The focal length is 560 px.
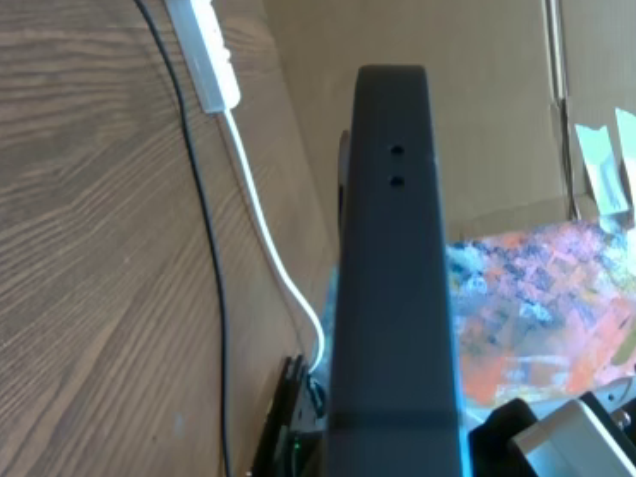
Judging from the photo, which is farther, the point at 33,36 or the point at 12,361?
the point at 33,36

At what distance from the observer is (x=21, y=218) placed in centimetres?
29.6

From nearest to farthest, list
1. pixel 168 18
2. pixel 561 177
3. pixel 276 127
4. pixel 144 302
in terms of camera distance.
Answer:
1. pixel 144 302
2. pixel 168 18
3. pixel 276 127
4. pixel 561 177

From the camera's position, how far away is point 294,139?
2.934 feet

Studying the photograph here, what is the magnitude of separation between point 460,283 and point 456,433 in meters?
1.031

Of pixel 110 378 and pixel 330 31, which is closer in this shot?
pixel 110 378

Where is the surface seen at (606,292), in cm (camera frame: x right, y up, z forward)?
(56.6, -10.6, 102.9)

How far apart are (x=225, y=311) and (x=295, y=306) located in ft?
0.717

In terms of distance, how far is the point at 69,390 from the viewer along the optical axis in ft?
0.992

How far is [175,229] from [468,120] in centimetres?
63.4

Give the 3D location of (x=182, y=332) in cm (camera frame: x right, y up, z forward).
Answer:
(-9.9, -7.0, 42.9)

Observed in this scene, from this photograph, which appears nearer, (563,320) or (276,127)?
(276,127)

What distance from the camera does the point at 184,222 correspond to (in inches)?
18.50

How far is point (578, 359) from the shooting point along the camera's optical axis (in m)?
1.095

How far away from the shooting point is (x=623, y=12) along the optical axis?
0.841 m

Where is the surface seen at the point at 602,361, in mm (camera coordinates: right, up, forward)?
(595, -257, 1091)

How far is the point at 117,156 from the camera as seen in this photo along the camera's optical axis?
0.394 m

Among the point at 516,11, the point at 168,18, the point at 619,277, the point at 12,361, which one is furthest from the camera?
the point at 619,277

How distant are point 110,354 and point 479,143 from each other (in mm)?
759

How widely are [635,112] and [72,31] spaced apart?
871mm

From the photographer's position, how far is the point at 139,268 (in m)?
0.391

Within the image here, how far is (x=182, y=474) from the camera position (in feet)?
1.267

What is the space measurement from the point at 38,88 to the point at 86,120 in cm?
4.0
